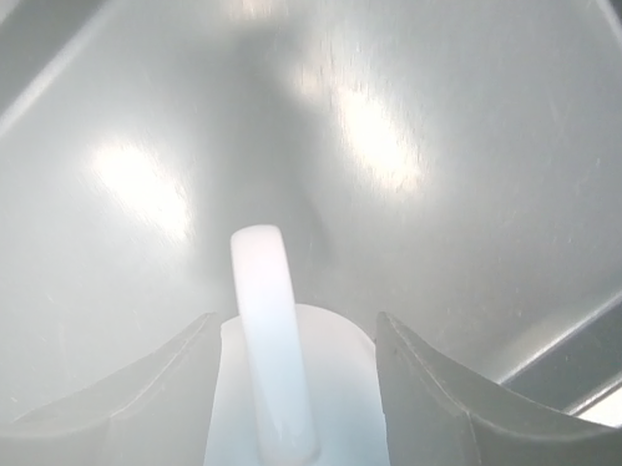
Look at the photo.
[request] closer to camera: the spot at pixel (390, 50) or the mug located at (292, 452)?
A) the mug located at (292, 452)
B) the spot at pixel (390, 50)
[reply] A)
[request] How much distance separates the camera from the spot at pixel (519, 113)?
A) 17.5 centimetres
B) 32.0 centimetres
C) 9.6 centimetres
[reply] A)
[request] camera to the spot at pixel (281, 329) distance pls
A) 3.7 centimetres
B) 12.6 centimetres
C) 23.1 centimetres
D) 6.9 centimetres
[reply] B)
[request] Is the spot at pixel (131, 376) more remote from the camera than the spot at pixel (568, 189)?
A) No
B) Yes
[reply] A)
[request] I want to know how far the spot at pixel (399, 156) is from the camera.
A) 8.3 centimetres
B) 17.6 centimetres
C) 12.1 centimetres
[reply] B)
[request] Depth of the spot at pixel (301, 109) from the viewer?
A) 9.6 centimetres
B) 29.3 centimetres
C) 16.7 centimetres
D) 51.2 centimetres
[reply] C)
